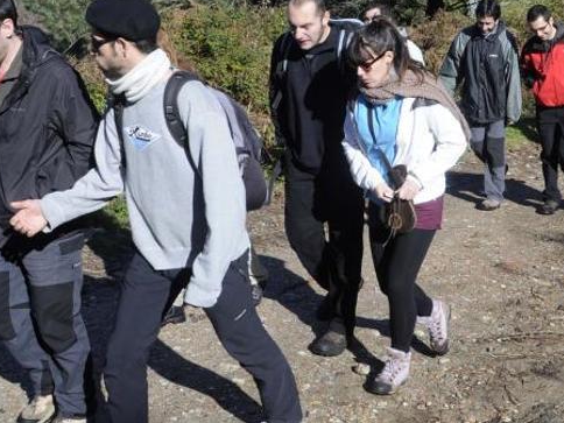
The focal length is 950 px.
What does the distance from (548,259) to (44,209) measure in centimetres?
438

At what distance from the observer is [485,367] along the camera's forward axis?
501 centimetres

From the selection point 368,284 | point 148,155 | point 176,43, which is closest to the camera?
point 148,155

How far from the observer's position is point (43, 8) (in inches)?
958

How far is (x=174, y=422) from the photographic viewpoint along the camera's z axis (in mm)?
4491

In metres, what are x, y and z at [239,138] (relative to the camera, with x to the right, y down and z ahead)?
(-0.18, -0.31, 4.02)

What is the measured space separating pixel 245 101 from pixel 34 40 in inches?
246

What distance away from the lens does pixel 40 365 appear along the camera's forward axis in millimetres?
4413

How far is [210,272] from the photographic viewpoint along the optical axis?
3.42m

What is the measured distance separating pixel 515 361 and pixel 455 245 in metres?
2.36

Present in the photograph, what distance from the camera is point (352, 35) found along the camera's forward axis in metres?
4.50

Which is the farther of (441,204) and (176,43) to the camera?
(176,43)

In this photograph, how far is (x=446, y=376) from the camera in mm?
4906

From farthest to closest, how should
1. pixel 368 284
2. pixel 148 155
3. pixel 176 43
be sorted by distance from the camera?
pixel 176 43
pixel 368 284
pixel 148 155

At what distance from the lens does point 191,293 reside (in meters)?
3.44

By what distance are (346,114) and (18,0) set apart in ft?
80.2

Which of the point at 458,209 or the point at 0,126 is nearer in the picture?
the point at 0,126

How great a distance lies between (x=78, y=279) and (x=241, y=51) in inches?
245

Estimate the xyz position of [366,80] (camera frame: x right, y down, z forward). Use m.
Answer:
(0.39, -0.59, 4.33)

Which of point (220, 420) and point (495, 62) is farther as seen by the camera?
point (495, 62)

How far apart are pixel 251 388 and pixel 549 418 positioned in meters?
1.48

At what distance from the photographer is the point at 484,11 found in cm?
802

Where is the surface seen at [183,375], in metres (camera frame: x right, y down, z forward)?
(-0.52, 0.86, 5.02)
